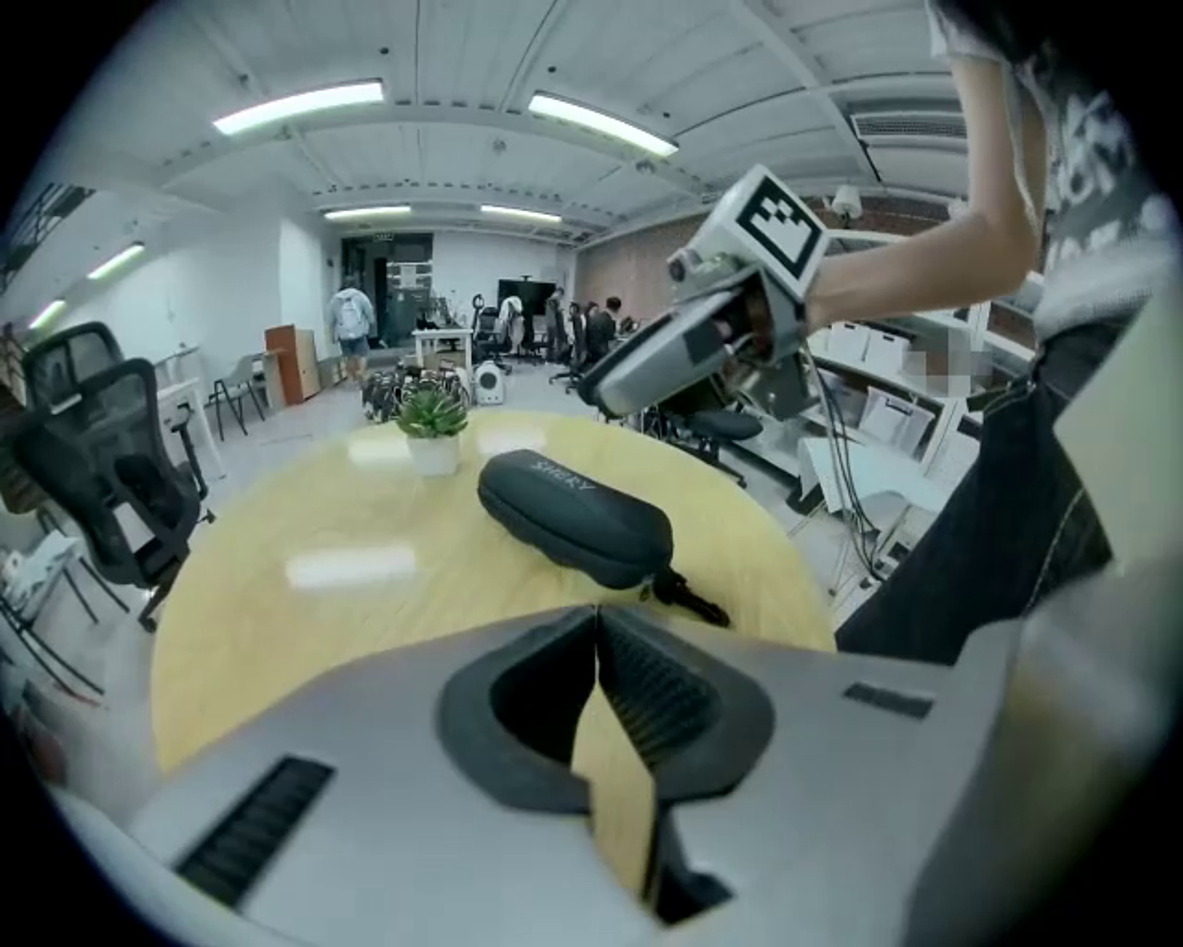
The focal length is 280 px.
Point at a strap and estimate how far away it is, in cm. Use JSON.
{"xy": [688, 598], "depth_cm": 17.4}
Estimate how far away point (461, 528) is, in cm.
21.5
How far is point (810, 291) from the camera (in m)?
0.128
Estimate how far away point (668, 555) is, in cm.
16.2
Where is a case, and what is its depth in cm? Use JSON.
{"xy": [573, 518], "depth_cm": 16.1}
